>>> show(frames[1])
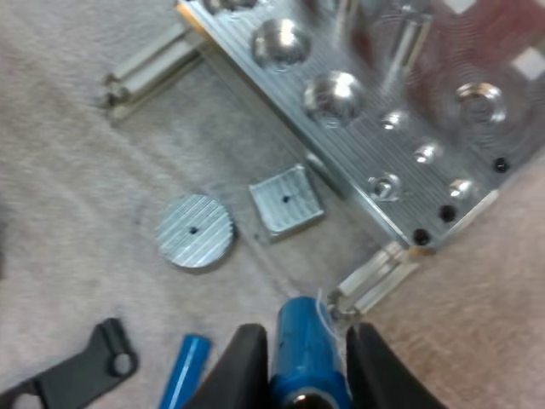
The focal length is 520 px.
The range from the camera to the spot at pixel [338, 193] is 0.342 m.
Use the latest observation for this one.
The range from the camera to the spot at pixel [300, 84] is 0.336 m.
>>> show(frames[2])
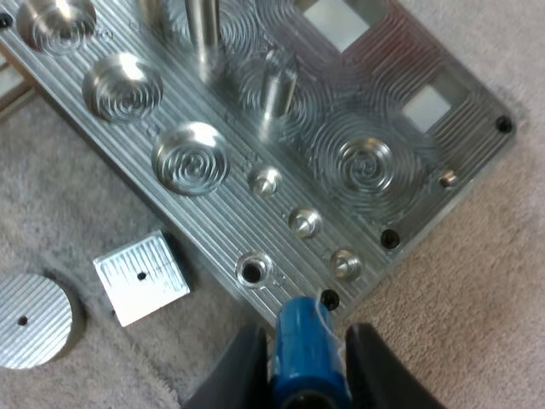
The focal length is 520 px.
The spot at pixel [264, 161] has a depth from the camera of 0.274 m.
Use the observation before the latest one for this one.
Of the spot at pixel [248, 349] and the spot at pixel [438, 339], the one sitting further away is the spot at pixel [438, 339].
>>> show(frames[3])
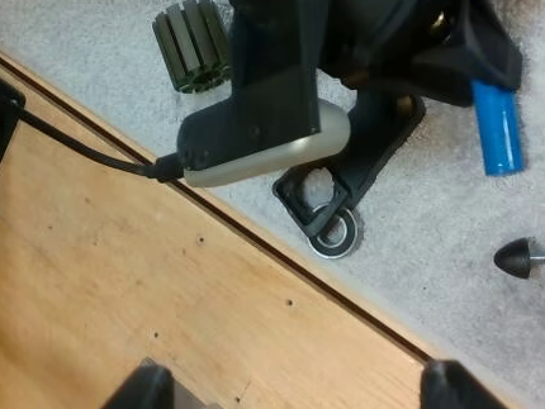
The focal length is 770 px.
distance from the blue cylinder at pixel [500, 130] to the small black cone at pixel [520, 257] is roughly 0.062 m
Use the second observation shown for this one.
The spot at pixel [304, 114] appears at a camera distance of 0.282 m.
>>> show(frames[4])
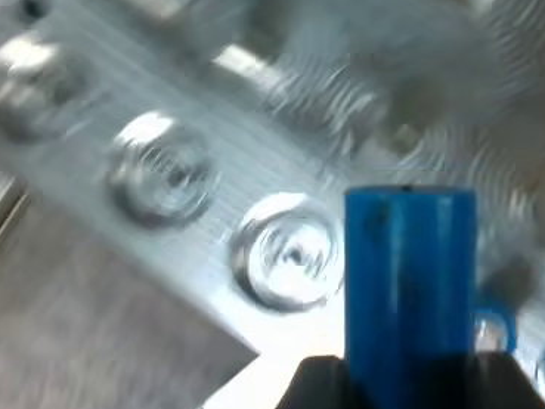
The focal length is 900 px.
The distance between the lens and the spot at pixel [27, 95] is 0.322 m.
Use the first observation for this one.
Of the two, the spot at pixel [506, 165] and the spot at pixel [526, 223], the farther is the spot at pixel [526, 223].
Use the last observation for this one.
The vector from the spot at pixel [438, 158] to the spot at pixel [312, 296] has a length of 0.062 m.
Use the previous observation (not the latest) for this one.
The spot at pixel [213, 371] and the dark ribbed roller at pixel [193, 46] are 0.193 m apart.
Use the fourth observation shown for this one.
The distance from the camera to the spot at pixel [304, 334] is 0.302 m.
